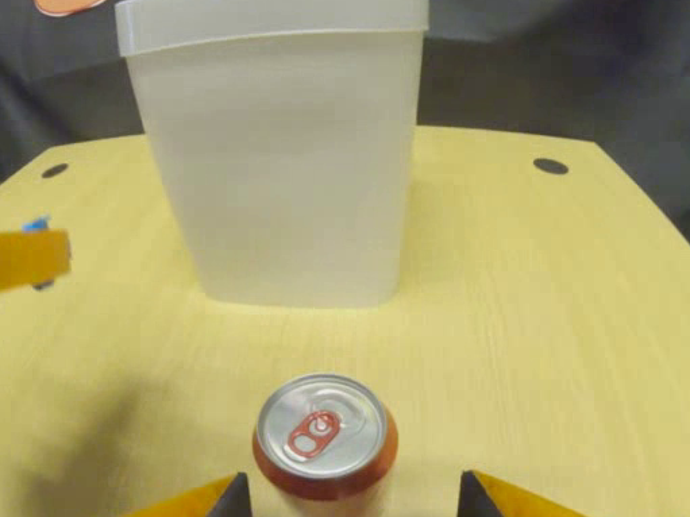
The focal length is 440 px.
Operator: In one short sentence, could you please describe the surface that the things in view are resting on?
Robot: They are resting on a light yellowish table with a wood-like finish.
Operator: The red pop can @ column 324, row 450 and the bin @ column 282, row 149: distance? I need it in millimeters.
Robot: 209mm
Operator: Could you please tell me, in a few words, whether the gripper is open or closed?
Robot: It is open.
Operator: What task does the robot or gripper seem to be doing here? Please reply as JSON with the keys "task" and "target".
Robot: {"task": "reaching to grasp an object", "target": "drink can"}
Operator: the red pop can @ column 324, row 450 further than 200mm from cam
Robot: no
